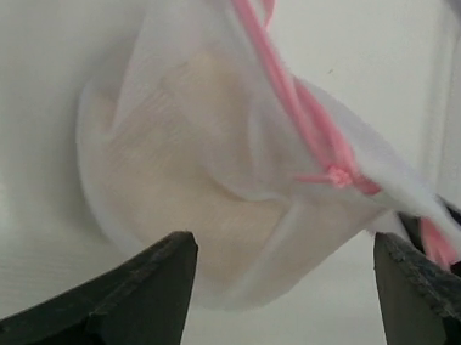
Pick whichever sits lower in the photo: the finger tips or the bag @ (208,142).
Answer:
the finger tips
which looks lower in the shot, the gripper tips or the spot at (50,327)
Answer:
the spot at (50,327)
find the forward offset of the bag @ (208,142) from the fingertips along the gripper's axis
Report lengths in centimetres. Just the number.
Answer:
6.9
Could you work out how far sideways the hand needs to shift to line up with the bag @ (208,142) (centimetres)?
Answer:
left: 3.6
